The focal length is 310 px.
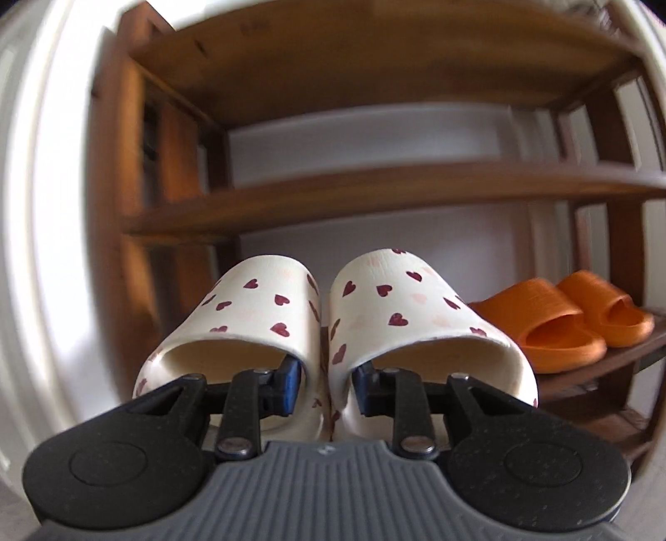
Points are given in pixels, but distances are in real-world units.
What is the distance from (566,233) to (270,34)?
52.1 cm

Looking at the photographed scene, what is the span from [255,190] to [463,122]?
38.8 centimetres

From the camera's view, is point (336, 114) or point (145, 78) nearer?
point (145, 78)

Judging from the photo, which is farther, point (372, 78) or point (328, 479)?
point (372, 78)

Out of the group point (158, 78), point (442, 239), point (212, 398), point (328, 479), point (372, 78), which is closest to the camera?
point (328, 479)

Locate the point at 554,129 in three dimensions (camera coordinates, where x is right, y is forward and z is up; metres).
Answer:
(0.390, 0.388, 0.268)

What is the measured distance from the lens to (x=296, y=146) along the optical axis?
448mm

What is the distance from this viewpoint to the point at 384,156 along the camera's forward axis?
439 millimetres

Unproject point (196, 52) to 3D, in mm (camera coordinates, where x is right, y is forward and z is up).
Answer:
(-140, 236, 242)

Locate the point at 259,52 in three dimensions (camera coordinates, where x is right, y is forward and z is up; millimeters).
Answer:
(-77, 265, 252)

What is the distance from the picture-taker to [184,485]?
0.045 metres

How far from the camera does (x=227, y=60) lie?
0.266 metres

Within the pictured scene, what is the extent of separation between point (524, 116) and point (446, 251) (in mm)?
286

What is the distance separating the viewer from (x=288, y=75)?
32.4 cm

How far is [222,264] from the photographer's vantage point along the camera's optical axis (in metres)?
0.485

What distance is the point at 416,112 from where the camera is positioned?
425 millimetres

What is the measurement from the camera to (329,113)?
437 mm

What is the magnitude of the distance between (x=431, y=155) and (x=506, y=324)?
0.937 ft

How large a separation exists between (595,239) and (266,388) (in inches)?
21.72

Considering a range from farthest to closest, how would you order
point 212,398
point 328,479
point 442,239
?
point 442,239 → point 212,398 → point 328,479

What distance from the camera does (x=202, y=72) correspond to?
0.277 metres

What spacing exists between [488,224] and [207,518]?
50.1 cm

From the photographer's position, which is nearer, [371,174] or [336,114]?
[371,174]
